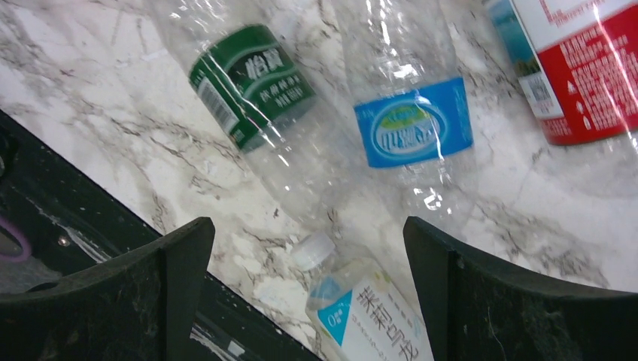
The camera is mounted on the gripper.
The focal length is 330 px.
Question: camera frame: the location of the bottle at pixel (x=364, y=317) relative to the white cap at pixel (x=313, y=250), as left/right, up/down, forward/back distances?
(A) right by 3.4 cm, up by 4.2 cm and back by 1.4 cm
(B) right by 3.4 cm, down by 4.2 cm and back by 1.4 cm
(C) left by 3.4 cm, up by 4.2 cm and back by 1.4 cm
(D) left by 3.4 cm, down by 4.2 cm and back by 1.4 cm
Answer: B

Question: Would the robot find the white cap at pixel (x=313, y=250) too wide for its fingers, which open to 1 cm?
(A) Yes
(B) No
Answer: A

